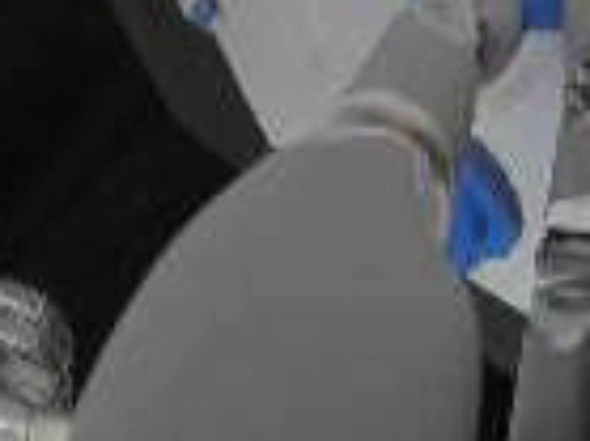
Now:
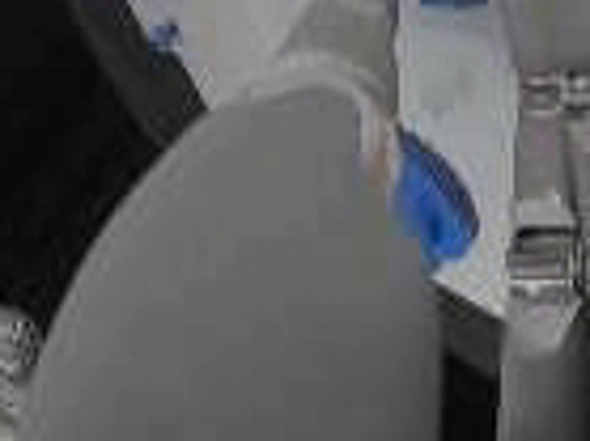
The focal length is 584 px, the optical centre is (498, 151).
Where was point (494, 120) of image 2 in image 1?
[546, 121]
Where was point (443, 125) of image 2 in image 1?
[501, 125]
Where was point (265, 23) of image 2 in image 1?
[317, 8]
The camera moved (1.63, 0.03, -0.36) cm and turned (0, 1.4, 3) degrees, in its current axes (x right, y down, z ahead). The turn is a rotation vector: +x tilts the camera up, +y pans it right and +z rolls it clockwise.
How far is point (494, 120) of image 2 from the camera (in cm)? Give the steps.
Match in image 1: (546, 121)
Lens distortion: too large to triangulate
Depth by eye ≈ 20.6 cm
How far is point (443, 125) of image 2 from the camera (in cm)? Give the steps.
Match in image 1: (501, 125)
Lens distortion: small
With the camera's turn undone = (501, 125) rotated by (0, -1.4, -3) degrees = (485, 125)
Shift in x = 485 - 443 = 42 px
Pixels from centre = 485 - 498 = -13 px
Depth = (focal length · move right - pixels from centre · move ahead) / shift = (584 · 1.63 - (-13) · (-0.36)) / 42 = (951.92 - 4.68) / 42 = 947.24 / 42 = 22.6 cm
